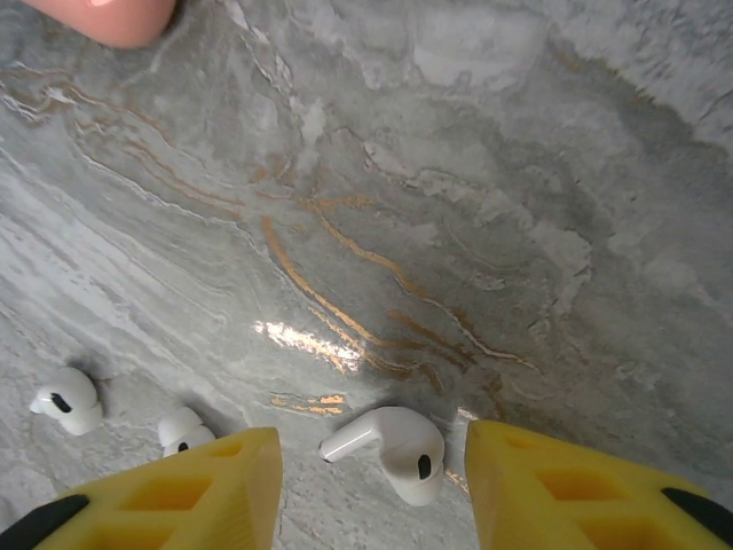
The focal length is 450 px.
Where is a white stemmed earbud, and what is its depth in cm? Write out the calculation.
Location: (387, 447)
Opposite edges: (348, 424), (443, 474)
Size in pixels = √((443 - 348)² + (474 - 424)²) = 107 px
Physical size ≈ 2.5 cm
Distance = focal length × physical size / size in pixels = 450 × 2.5 / 107 = 10.5 cm
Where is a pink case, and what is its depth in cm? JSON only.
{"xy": [108, 18], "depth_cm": 9.8}
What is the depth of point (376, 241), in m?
0.102
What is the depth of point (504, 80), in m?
0.085
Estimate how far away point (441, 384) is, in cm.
10.4
